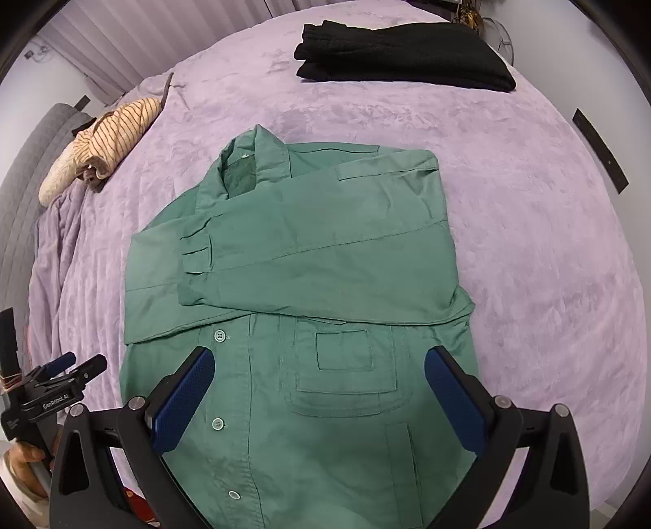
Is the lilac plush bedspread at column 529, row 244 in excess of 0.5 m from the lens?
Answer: No.
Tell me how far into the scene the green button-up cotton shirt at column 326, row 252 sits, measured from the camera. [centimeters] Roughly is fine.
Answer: That's 27 cm.
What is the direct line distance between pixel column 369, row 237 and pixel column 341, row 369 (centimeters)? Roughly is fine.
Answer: My estimate is 14 cm.
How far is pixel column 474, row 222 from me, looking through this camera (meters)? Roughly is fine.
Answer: 0.24 m or so.
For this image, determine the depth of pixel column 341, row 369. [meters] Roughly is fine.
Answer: 0.24 m or so.
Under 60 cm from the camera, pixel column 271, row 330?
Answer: Yes.
